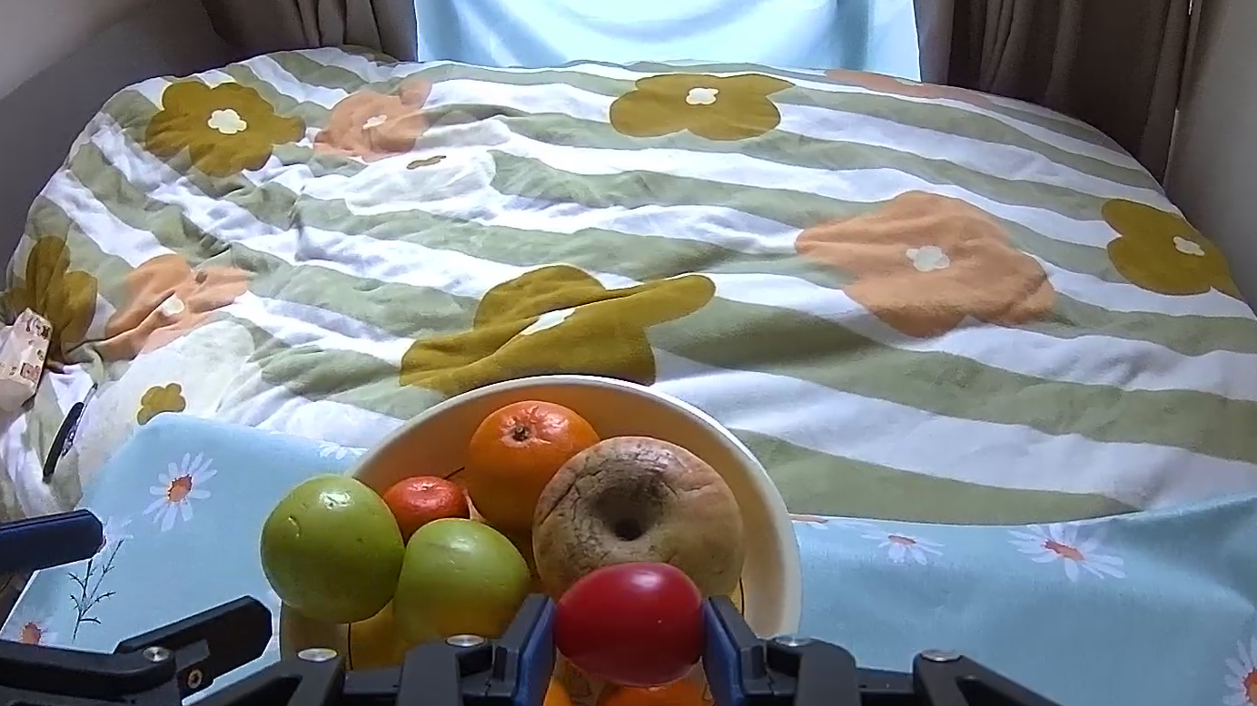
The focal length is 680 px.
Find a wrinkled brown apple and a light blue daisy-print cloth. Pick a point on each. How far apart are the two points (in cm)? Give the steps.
Wrinkled brown apple: pixel (622, 501), depth ≈ 21.8 cm
Light blue daisy-print cloth: pixel (1177, 628), depth ≈ 21.7 cm
Gap in the image plane ≈ 25.5 cm
Depth gap = 21.8 - 21.7 = 0.1 cm
Total distance = √(gap in the image plane² + depth gap²) = √(25.5² + 0.1²) = 25.5 cm
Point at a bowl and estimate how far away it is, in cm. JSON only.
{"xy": [430, 444], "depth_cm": 29.5}
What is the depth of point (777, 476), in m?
0.515
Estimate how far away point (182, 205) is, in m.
0.895
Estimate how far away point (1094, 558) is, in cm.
25.5
